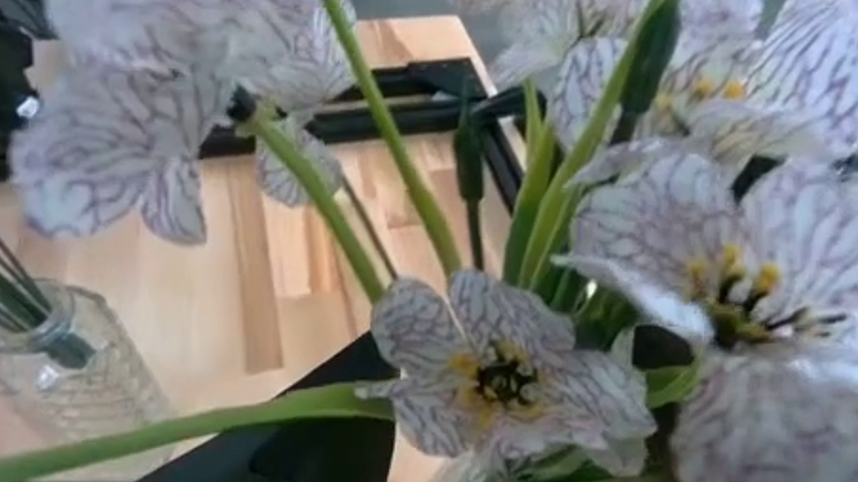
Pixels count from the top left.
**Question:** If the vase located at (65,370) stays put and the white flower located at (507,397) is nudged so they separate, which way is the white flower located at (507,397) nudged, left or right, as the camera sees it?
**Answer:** Right

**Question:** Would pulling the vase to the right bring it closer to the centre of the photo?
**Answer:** Yes

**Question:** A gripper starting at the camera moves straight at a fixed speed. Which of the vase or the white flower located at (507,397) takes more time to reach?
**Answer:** The vase

